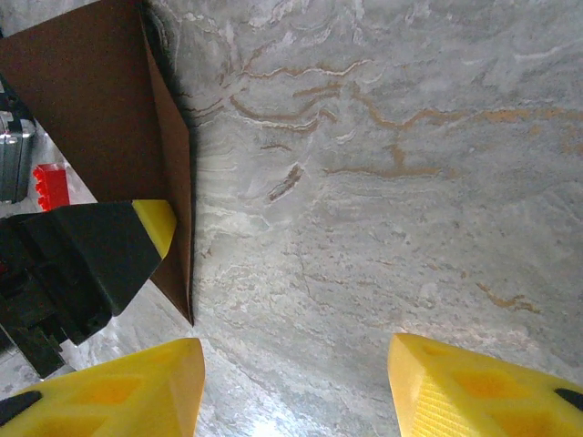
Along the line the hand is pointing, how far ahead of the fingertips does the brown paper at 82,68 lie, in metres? 0.139
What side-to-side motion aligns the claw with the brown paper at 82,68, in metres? 0.115 left
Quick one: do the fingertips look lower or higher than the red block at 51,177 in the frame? lower
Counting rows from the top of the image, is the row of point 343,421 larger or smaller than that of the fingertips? larger
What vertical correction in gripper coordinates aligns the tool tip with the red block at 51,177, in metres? 0.046 down
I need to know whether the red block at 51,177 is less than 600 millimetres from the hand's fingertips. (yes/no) yes
